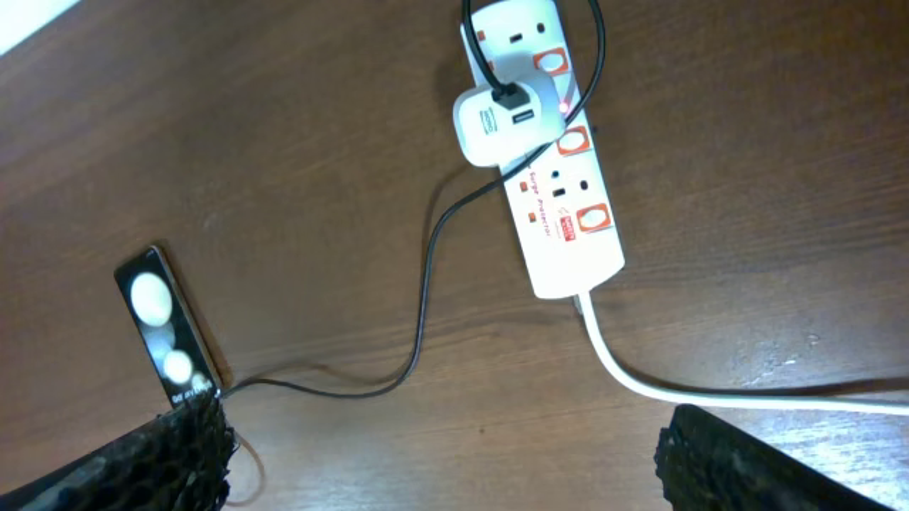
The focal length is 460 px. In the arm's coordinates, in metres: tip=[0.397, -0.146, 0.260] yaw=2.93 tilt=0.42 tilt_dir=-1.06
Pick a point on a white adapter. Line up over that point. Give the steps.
White adapter: at (503, 132)
Going straight down, the gripper lands at: (549, 266)
Error right in the picture ≈ -0.029 m
Error up in the picture ≈ 0.088 m
Picture right, in the arm's axes = (cos(yaw), sin(yaw)) = (cos(2.93), sin(2.93)) = (-0.978, 0.210)
Picture up, in the arm's axes = (-sin(yaw), cos(yaw)) = (-0.210, -0.978)
Move = error right * picture right + error up * picture up = -0.029 * (-0.978, 0.210) + 0.088 * (-0.210, -0.978) = (0.010, -0.092) m
Goal = tip + move = (0.397, -0.146) + (0.010, -0.092) = (0.407, -0.238) m
Distance to move = sqrt(0.010^2 + (-0.092)^2) = 0.093 m
Lined up before moving (within 0.02 m)? 0.093 >= 0.02, so no
